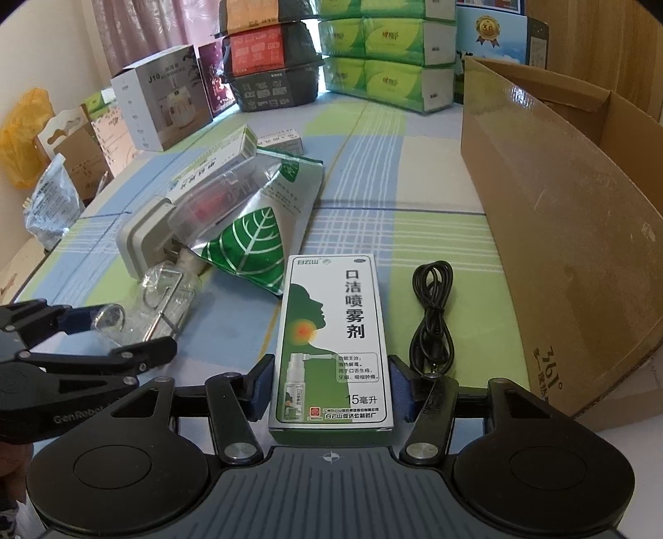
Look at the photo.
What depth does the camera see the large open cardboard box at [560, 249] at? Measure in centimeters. 12.1 centimeters.
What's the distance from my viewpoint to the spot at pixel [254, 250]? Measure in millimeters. 220 millimeters.
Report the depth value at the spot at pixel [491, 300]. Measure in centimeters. 19.6 centimeters.
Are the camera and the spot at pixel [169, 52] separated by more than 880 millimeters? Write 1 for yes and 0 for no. 0
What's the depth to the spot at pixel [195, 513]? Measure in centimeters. 3.8 centimeters.
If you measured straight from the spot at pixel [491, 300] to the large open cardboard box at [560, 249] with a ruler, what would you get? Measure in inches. 3.2 inches.
